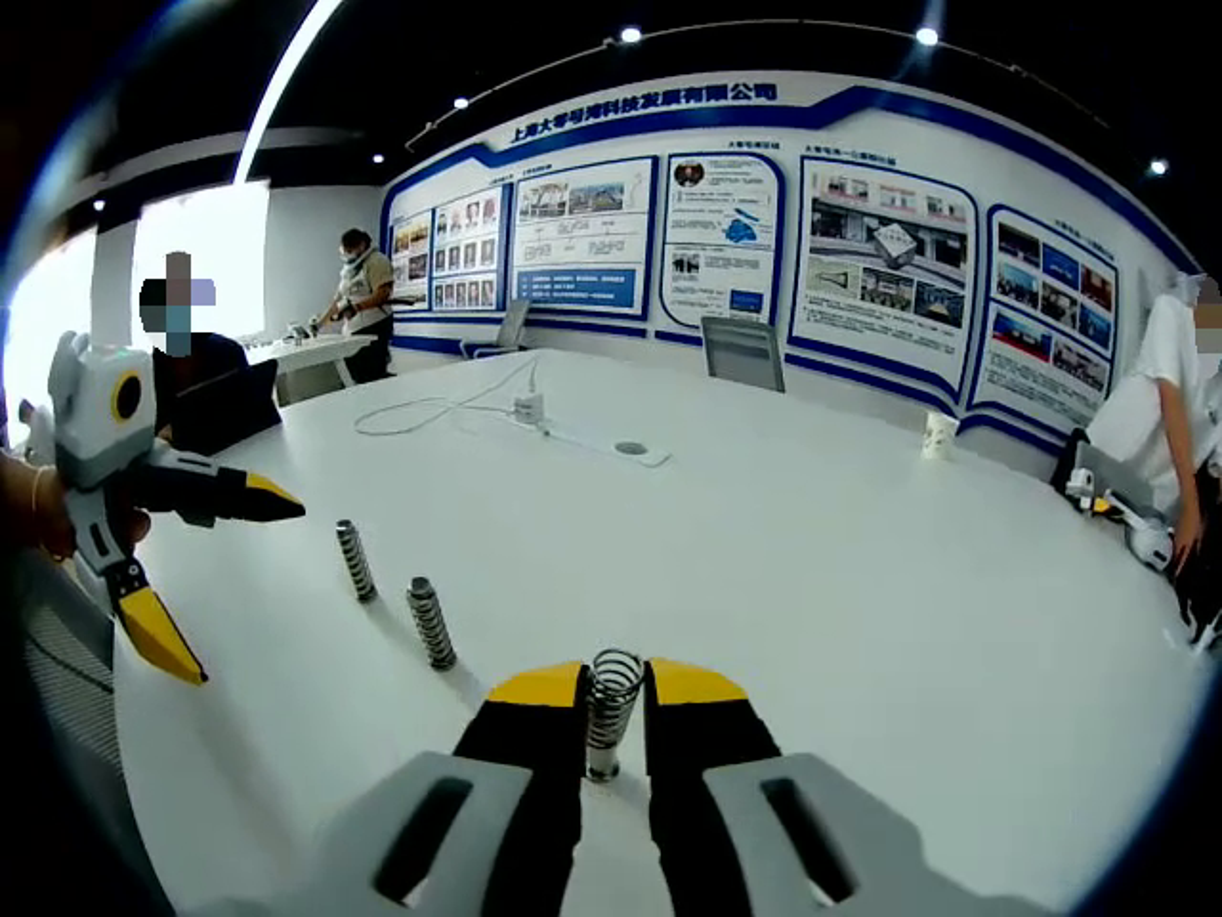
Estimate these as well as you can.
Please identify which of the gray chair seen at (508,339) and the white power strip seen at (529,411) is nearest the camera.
the white power strip
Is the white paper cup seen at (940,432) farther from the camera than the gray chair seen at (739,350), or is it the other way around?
the gray chair
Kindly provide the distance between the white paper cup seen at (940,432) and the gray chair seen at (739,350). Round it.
0.96 m
